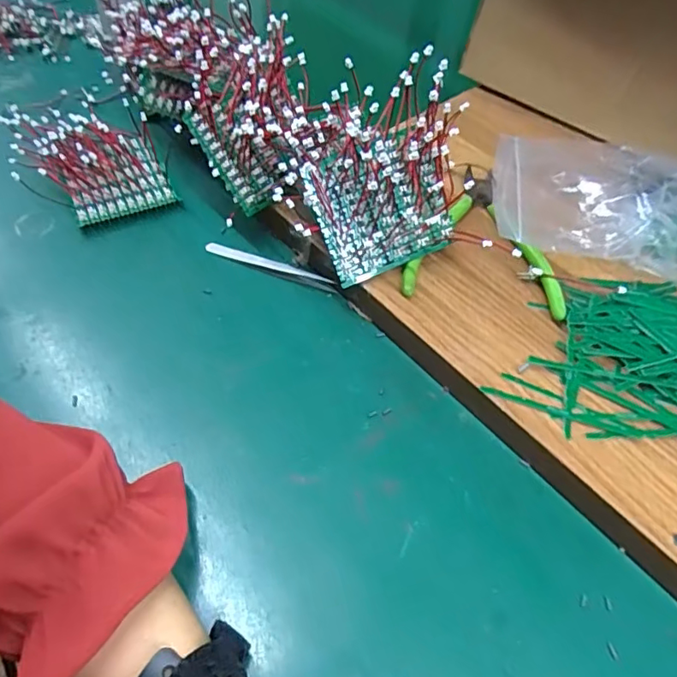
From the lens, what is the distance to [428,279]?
38.2cm

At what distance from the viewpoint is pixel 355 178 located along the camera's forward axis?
0.350 m

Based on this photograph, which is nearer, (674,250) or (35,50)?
(674,250)

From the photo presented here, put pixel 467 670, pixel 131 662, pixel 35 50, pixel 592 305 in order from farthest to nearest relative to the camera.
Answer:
pixel 35 50 > pixel 592 305 > pixel 467 670 > pixel 131 662

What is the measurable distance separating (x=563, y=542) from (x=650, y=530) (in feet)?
0.139

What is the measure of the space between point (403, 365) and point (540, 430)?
9.3 centimetres

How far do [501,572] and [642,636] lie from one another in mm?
71

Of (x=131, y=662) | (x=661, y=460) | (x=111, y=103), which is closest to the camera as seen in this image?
(x=131, y=662)

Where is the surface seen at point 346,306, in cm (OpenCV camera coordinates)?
(0.5, -2.3, 39.5)

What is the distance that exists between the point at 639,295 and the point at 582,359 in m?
0.073

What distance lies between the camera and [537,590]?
0.976 ft

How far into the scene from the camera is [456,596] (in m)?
0.292

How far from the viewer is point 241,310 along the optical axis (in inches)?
15.12

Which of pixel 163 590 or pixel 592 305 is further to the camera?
pixel 592 305

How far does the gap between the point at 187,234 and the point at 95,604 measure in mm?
284

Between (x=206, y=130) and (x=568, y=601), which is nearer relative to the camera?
(x=568, y=601)

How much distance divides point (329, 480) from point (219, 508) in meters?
0.064

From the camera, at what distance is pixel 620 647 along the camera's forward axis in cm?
28.7

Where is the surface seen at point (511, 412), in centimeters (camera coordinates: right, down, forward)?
(9.9, 4.2, 32.6)

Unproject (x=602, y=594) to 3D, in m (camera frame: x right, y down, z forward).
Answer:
(0.136, 0.132, 0.300)

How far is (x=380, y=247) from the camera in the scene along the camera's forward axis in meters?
0.368

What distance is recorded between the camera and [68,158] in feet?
1.340

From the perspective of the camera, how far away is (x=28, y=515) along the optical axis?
0.215 meters
